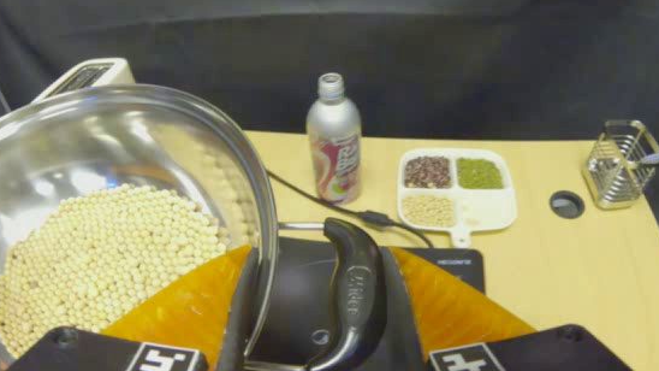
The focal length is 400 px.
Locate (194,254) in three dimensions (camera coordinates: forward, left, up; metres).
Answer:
(0.222, 0.080, -0.051)

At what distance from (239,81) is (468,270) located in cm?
57.4

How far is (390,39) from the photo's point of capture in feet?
1.993

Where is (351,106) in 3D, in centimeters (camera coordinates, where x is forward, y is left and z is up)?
(43.7, -2.6, 10.2)

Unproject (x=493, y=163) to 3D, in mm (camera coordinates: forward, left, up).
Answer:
(538, -242, 28)

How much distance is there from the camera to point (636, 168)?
383mm

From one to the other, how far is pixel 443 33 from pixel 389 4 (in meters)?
0.108

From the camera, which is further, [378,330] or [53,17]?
[53,17]

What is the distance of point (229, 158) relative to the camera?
0.207 metres

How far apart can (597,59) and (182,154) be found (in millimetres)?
706

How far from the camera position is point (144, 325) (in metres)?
0.094

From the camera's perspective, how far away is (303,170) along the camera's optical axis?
23.12 inches

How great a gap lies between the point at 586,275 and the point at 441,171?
269mm

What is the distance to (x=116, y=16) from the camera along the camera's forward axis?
60.5cm

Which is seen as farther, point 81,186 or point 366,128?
point 366,128

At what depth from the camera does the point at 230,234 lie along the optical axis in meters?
0.222

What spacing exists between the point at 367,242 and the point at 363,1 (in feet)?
1.802

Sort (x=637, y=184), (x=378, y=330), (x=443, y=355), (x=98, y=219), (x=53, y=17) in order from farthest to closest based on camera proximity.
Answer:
(x=53, y=17), (x=637, y=184), (x=98, y=219), (x=378, y=330), (x=443, y=355)

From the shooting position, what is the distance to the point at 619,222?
16.85 inches

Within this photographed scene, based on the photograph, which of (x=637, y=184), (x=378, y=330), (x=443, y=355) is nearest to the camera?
(x=443, y=355)

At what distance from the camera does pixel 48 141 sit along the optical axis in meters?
0.240

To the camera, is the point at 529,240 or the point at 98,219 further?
the point at 529,240

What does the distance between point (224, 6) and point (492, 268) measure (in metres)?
0.634
